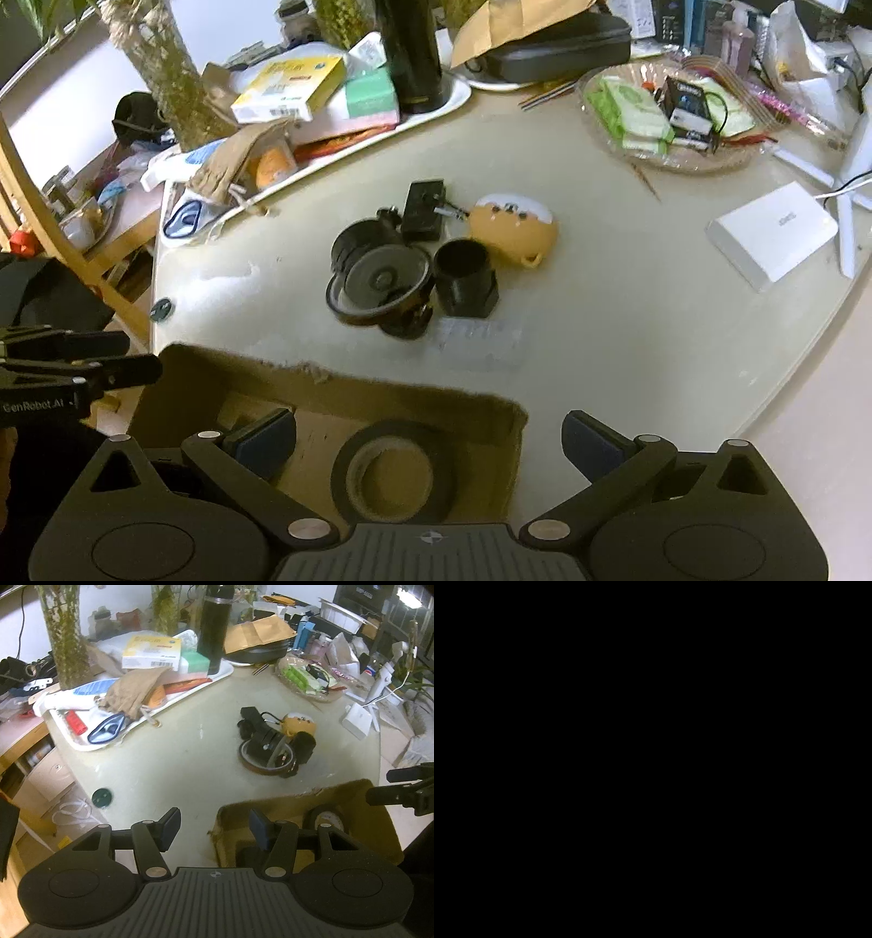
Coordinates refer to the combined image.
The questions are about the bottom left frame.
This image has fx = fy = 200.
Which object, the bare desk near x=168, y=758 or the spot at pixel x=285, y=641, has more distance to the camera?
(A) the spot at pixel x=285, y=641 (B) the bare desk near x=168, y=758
A
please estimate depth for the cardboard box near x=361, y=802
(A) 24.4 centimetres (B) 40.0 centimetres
A
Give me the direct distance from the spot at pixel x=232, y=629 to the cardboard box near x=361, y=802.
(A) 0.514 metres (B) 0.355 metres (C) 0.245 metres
A
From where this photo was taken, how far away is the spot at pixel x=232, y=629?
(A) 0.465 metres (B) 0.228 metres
A
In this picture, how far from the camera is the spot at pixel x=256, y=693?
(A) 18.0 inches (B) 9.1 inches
A
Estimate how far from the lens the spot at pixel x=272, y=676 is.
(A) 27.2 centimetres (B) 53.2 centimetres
B
